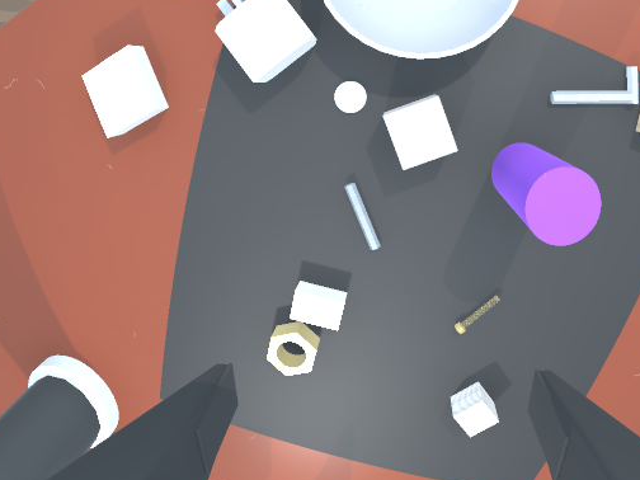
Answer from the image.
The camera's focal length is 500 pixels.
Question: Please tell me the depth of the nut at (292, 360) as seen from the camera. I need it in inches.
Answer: 13.7

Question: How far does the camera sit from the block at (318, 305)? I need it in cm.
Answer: 32.2

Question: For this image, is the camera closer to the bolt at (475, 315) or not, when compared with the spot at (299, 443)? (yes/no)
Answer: Yes.

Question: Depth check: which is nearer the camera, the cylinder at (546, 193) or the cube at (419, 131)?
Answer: cylinder

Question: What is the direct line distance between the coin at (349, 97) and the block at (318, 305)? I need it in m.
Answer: 0.133

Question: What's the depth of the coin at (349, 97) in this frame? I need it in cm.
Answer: 29.2

